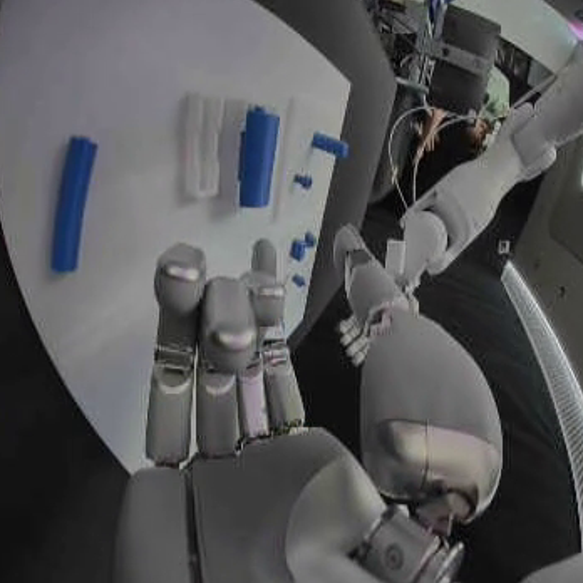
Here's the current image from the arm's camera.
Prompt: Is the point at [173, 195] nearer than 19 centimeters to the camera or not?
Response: Yes.

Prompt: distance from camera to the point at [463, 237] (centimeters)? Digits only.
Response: 33

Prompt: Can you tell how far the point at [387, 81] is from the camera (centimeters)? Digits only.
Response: 44

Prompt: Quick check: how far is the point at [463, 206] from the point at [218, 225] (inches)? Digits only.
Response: 16

